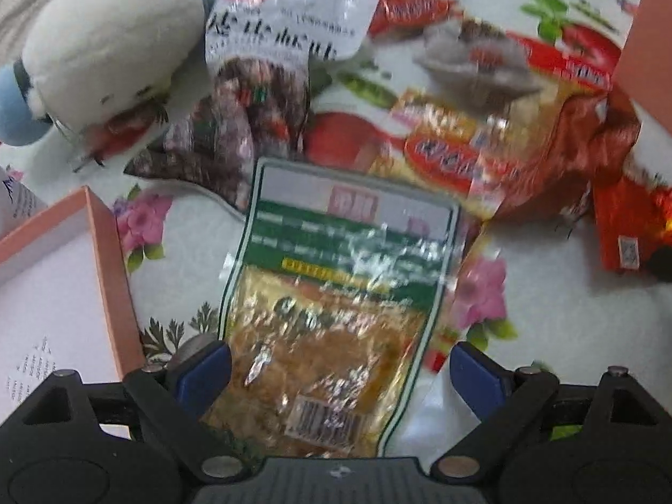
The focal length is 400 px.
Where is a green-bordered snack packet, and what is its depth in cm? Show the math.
Location: (336, 304)
Opposite edges: (225, 292), (425, 343)
Span in pixels = sqrt((425 - 225)^2 + (343 - 292)^2) = 206 px
True span: about 9.8 cm
Distance = focal length * true span / span in pixels = 400 * 9.8 / 206 = 19.0 cm
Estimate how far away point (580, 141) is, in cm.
18.5
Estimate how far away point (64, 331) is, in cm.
18.6
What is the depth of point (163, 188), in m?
0.224
